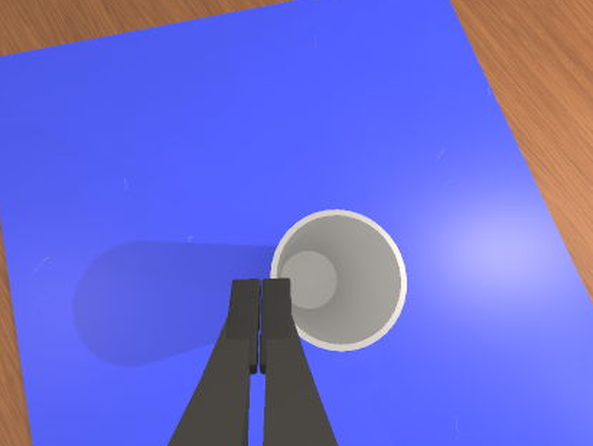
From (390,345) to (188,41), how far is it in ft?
0.97

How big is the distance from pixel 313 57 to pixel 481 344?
0.885 ft

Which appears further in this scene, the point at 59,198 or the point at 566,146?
the point at 566,146

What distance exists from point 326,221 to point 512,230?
191mm

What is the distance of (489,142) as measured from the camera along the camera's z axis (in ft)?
0.98

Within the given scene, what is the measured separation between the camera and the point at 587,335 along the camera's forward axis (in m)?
0.28

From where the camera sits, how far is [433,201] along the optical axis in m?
0.28

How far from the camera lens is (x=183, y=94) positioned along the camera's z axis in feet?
0.87

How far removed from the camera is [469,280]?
271 mm

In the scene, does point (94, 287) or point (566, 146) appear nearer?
point (94, 287)

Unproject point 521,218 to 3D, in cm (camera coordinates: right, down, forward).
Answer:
(18.6, -0.4, 28.8)

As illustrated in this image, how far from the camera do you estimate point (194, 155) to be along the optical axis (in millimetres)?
256

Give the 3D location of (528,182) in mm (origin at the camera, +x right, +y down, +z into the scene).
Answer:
(197, -35, 295)

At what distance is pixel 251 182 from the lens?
0.851 feet

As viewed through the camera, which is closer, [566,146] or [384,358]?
[384,358]

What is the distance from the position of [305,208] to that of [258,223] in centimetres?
3.8

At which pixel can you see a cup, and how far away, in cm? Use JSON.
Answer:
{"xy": [341, 279], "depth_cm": 24.4}

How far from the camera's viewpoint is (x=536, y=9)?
33.6 cm
